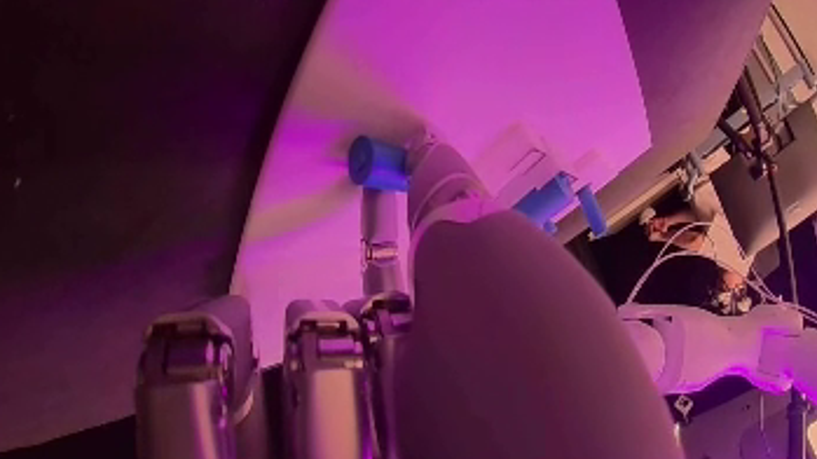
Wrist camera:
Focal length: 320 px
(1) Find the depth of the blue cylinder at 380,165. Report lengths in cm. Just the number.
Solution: 10.5
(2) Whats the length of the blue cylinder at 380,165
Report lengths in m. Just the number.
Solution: 0.020
